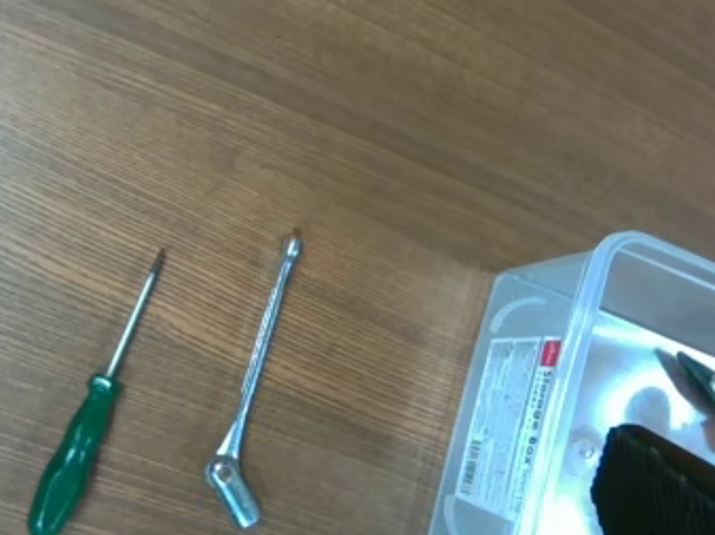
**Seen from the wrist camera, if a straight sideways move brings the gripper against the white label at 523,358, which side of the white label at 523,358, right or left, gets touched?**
left

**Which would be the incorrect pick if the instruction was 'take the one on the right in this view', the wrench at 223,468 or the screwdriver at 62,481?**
the screwdriver

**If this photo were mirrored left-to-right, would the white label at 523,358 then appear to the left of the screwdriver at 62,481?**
yes

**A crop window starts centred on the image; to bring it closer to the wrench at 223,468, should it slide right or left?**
left

